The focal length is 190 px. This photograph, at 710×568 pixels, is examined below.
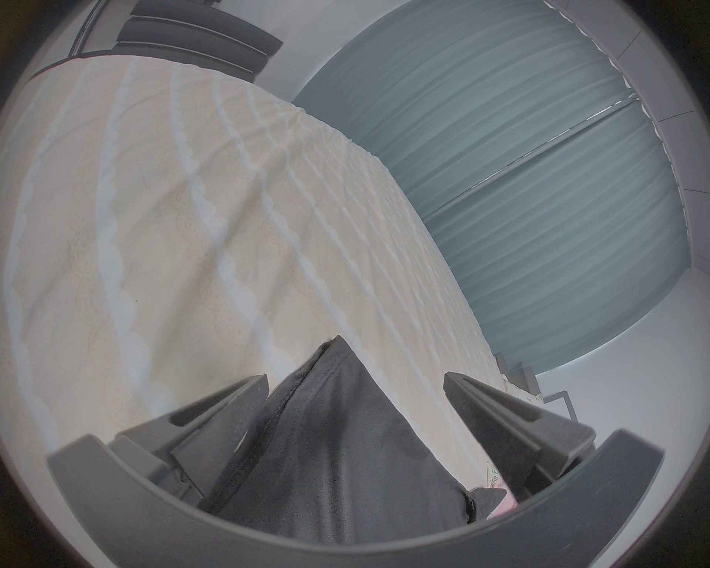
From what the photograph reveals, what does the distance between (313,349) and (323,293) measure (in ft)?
0.187

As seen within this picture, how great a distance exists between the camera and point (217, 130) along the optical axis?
163 mm

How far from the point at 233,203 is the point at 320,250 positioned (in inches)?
3.96

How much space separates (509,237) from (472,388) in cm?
144.4

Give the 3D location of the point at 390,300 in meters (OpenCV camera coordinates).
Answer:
(0.055, 0.025, 0.283)

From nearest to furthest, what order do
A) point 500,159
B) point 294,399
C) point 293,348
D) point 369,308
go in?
point 294,399 < point 293,348 < point 369,308 < point 500,159

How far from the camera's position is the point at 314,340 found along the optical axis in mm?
152

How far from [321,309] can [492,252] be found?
4.581 feet

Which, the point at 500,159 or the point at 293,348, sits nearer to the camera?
the point at 293,348

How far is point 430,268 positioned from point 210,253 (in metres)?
0.588

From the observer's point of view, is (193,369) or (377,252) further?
(377,252)

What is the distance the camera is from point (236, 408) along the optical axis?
6.4cm

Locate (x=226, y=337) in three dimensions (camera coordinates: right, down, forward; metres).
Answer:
(-0.077, 0.033, 0.102)

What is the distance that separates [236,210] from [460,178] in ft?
4.591

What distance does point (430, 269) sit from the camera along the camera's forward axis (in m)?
0.592

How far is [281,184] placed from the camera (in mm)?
210

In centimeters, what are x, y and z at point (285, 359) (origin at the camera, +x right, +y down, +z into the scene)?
(-4.8, 5.3, 12.6)

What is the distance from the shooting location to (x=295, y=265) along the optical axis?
0.172 meters

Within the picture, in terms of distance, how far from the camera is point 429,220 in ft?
4.140

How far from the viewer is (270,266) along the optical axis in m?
0.150

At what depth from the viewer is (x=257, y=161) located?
19.4cm

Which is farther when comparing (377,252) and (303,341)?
(377,252)

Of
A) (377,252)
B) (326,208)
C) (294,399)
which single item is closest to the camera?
(294,399)
